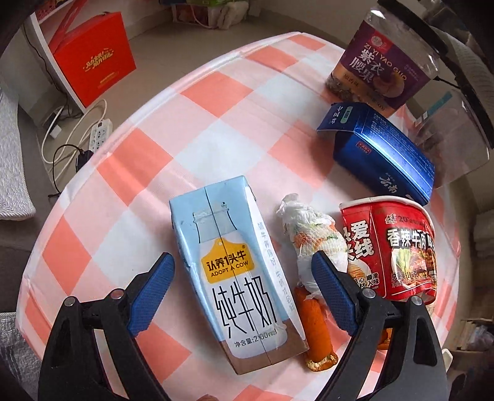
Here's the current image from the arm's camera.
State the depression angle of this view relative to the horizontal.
72 deg

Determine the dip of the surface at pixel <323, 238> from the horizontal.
17 deg

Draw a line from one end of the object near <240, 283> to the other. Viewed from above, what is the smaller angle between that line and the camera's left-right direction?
70 deg

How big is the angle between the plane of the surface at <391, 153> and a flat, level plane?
8 deg

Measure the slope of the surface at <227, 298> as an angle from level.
7 deg

